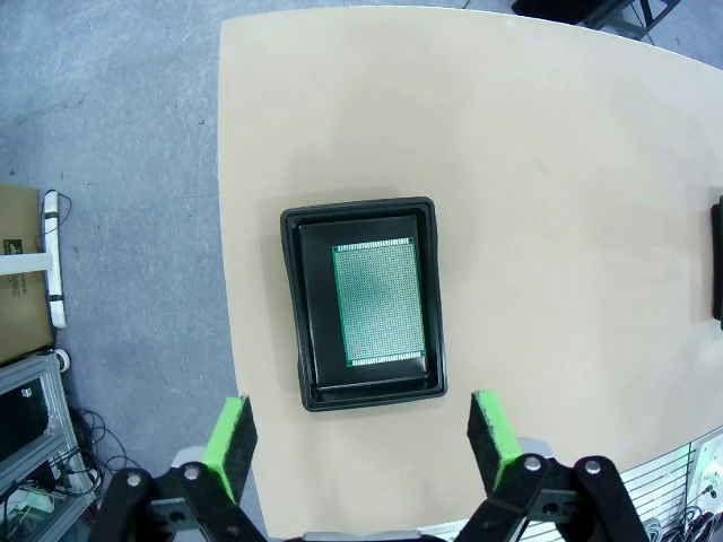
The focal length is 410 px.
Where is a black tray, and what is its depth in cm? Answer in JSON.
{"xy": [345, 369], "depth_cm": 39.7}
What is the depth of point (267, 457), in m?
0.401
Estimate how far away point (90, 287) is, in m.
1.219
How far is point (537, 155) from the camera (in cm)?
39.9
